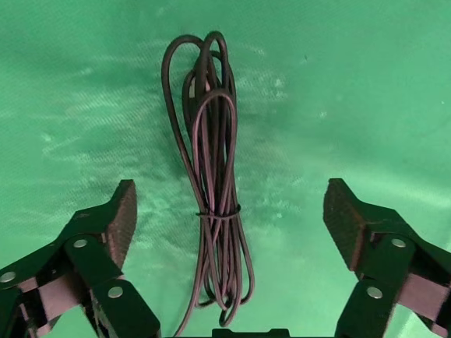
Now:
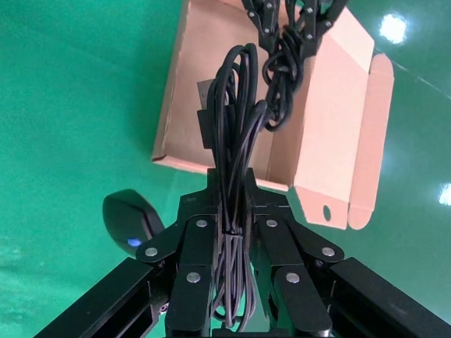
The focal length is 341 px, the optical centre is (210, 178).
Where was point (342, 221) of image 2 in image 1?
out of view
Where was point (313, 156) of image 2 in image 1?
out of view
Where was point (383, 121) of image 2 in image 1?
out of view
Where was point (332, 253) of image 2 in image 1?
on the gripper
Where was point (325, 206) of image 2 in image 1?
out of view
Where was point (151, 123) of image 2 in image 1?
out of view
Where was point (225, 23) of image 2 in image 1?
out of view
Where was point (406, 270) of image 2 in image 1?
out of view
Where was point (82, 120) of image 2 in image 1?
out of view
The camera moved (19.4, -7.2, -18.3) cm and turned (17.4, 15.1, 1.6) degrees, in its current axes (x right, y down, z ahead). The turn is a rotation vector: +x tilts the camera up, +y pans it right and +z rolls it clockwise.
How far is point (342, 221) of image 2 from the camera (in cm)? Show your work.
In image 1: out of view, so can't triangulate
Depth ~ 50.6 cm
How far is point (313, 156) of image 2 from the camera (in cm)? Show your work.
In image 1: out of view, so can't triangulate
Depth ~ 47.0 cm
